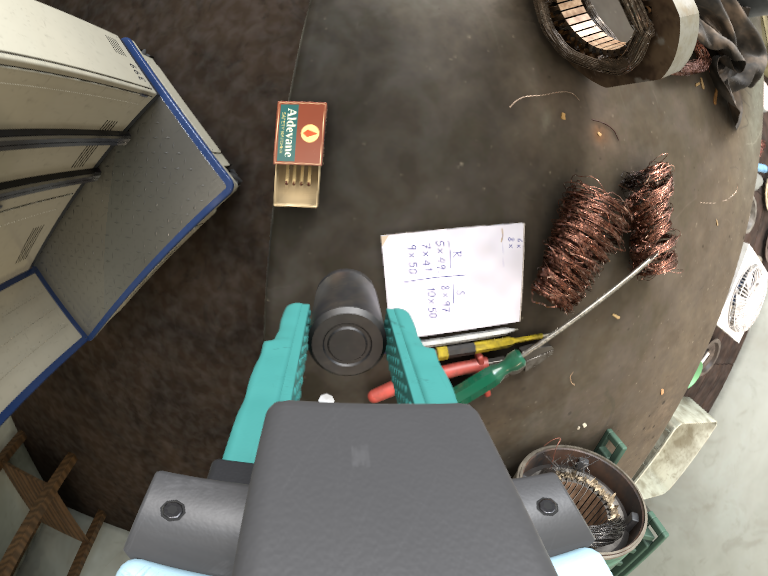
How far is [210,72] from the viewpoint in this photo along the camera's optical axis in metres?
0.830

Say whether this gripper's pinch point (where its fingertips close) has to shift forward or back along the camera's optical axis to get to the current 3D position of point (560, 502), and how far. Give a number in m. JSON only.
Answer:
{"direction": "back", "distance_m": 0.113}

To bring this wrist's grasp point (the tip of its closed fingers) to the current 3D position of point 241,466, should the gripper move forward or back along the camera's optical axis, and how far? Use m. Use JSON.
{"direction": "back", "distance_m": 0.101}

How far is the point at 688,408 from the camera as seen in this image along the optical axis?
1.007 meters

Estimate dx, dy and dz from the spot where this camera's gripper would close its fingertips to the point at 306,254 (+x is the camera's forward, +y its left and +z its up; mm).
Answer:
(132, 49, 45)

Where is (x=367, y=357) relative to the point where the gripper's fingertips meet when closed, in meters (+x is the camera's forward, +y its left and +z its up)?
(-0.011, -0.010, -0.015)

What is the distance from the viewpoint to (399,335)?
14.1cm

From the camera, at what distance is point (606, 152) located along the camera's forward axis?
0.292 metres

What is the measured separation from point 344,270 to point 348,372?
0.061 meters

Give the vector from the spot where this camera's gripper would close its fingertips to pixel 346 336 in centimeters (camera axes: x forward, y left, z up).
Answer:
(-1.6, -0.1, -0.5)

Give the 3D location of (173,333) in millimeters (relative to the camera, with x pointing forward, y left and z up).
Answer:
(1096, 739, -160)

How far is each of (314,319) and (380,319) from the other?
1.14 inches

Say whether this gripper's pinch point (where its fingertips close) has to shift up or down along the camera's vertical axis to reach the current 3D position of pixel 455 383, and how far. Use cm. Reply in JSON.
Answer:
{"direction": "down", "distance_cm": 8.5}

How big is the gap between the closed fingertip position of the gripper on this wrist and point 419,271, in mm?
154

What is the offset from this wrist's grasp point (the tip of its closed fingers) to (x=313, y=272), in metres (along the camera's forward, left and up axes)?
(0.138, 0.044, 0.030)

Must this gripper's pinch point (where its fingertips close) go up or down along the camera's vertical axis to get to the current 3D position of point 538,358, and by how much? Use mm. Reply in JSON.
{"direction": "down", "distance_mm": 58}

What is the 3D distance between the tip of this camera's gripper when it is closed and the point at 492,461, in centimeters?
13.1

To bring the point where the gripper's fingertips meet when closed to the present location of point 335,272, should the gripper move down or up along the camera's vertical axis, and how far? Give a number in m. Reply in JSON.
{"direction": "up", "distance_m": 0.025}

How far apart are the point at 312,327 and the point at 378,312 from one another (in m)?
0.031

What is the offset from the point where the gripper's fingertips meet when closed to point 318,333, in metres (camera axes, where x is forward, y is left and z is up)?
(-0.018, 0.010, -0.003)
